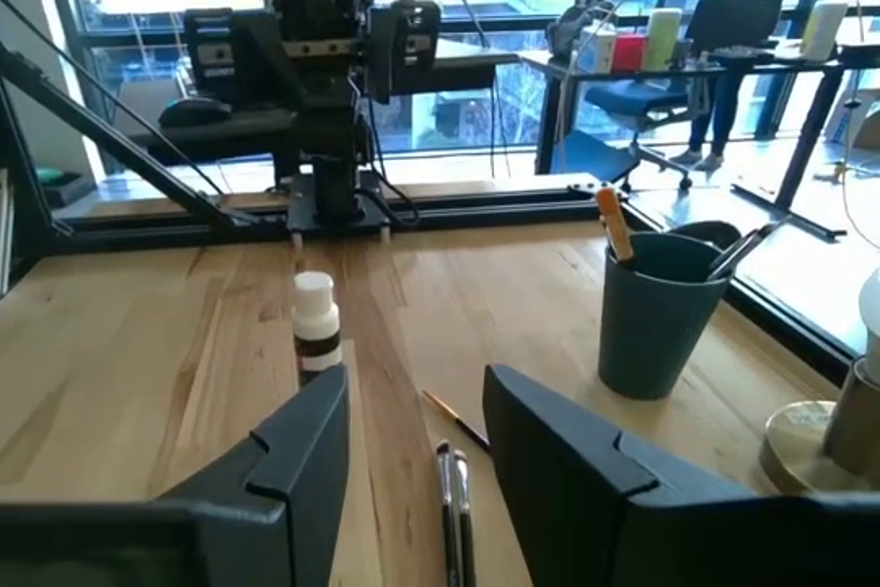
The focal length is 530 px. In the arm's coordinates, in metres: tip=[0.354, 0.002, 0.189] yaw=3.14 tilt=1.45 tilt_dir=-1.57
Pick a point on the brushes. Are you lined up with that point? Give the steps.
Brushes: at (462, 489)
Going straight down, the gripper lands: below the picture
Error right in the picture ≈ 0.034 m
Error up in the picture ≈ 0.143 m
Picture right, in the arm's axes = (cos(yaw), sin(yaw)) = (cos(3.14), sin(3.14)) = (-1.000, 0.002)
Picture up, in the arm's axes = (-sin(yaw), cos(yaw)) = (-0.002, -1.000)
Move = error right · picture right + error up · picture up = 0.034 · (-1.000, 0.002) + 0.143 · (-0.002, -1.000) = (-0.034, -0.143) m
New position = tip + move = (0.354, 0.002) + (-0.034, -0.143) = (0.320, -0.141) m
Length of the move = √((-0.034)² + (-0.143)²) = 0.147 m
Lined up (within 0.02 m)? 0.147 ≥ 0.02, so no
